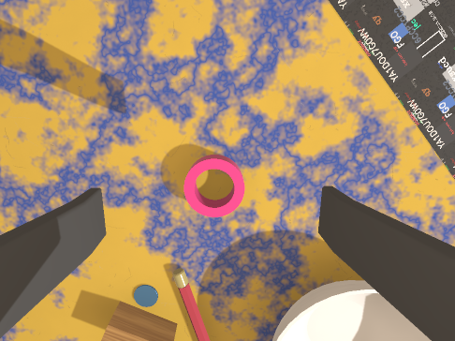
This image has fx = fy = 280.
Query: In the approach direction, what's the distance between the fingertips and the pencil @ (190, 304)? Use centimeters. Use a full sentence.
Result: Counting only the direction the gripper points, the pencil @ (190, 304) is ahead of the jaw tips by 9.5 centimeters.
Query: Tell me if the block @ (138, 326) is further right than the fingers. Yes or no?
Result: no
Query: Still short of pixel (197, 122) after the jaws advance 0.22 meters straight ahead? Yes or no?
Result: no
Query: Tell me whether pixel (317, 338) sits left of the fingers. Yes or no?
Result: no
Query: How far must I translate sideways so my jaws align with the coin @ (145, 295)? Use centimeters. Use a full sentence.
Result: To be in line with the coin @ (145, 295), the fingertips should slide 6.2 centimeters left.
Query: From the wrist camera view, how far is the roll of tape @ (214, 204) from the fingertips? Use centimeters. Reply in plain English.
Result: Straight-line range from the fingertips to the roll of tape @ (214, 204): 10.4 centimeters.
